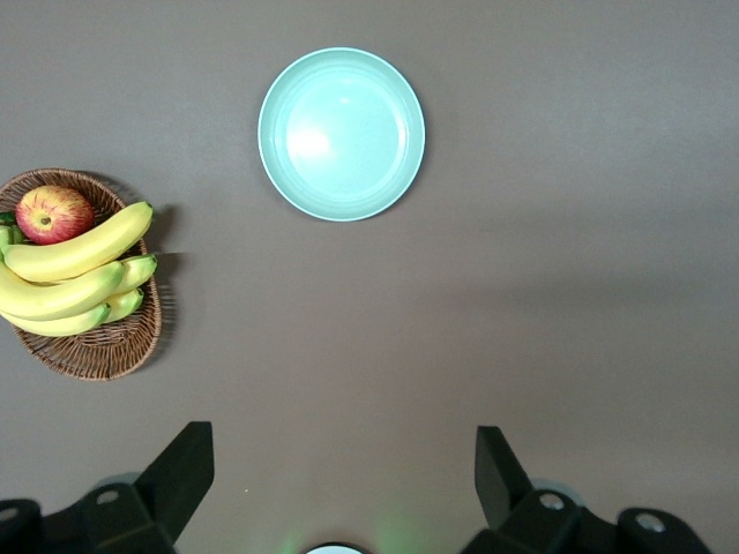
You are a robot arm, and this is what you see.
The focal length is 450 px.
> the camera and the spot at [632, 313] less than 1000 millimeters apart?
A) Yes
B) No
A) Yes
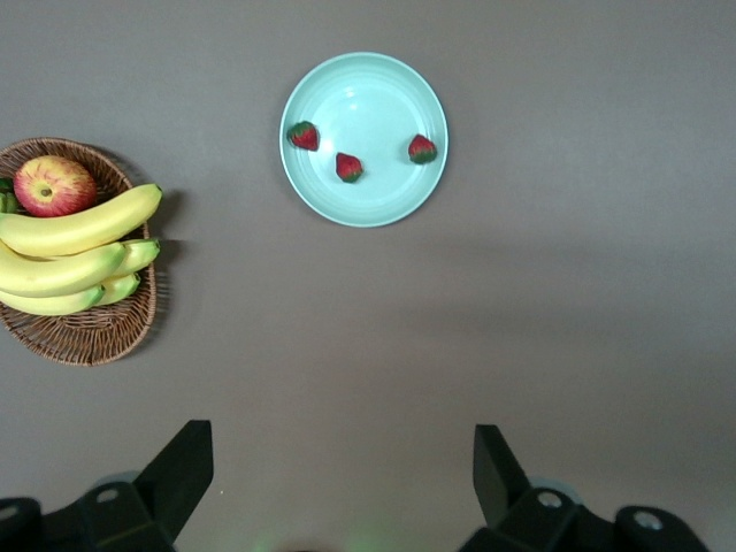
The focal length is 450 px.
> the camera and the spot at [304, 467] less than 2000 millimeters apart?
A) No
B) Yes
B) Yes
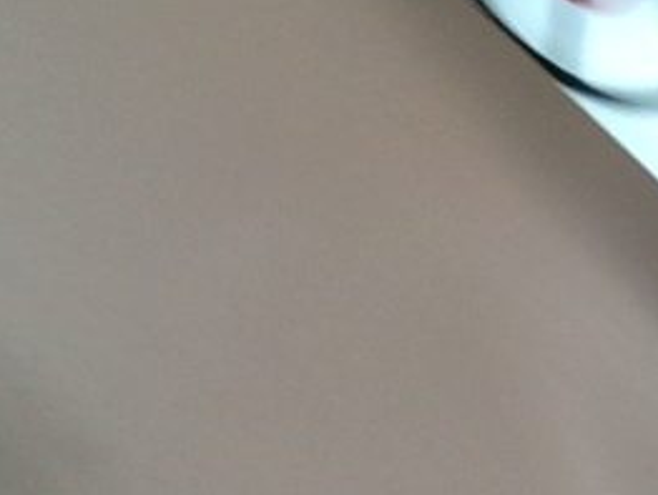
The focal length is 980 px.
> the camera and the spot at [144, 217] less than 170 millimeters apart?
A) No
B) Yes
A) No
